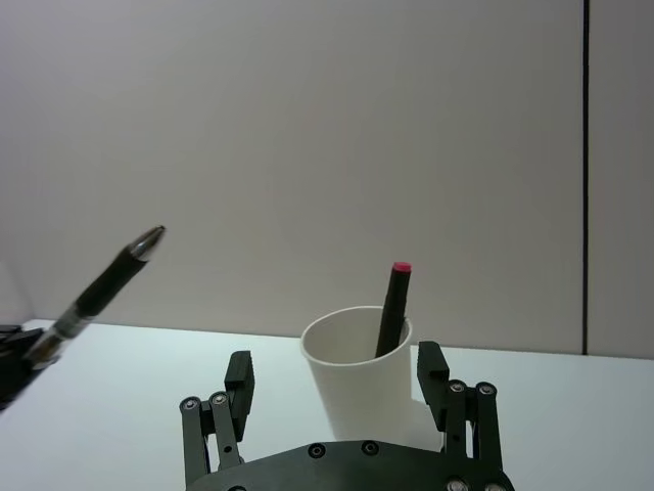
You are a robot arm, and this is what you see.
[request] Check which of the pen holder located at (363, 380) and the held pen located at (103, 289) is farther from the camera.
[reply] Looks like the pen holder.
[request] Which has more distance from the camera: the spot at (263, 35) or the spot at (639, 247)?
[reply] the spot at (263, 35)
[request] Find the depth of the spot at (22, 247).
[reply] Close to 75.3 cm.
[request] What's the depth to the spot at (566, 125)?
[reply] It's roughly 34.5 cm from the lens.
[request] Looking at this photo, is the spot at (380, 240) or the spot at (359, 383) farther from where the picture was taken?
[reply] That's the spot at (380, 240).
